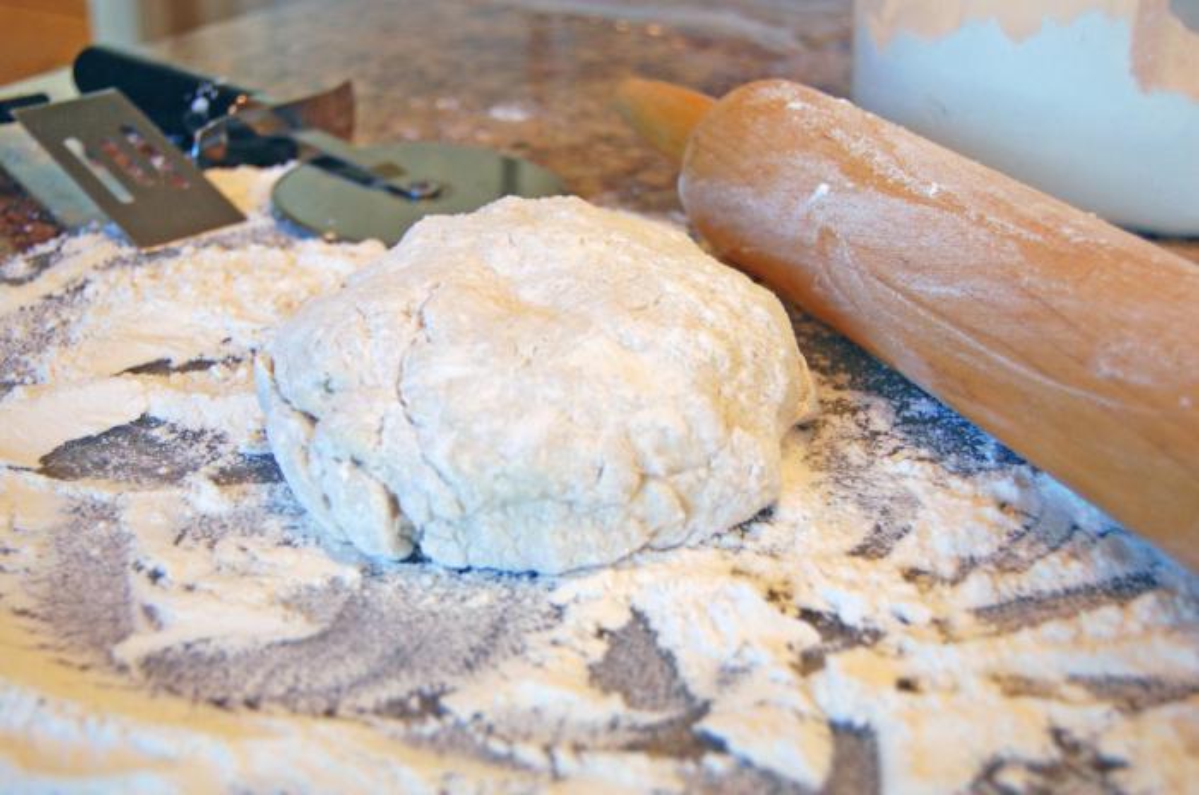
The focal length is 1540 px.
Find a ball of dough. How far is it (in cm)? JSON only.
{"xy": [535, 393], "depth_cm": 42.7}
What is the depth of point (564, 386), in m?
0.429
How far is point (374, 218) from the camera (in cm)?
59.9
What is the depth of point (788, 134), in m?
0.529
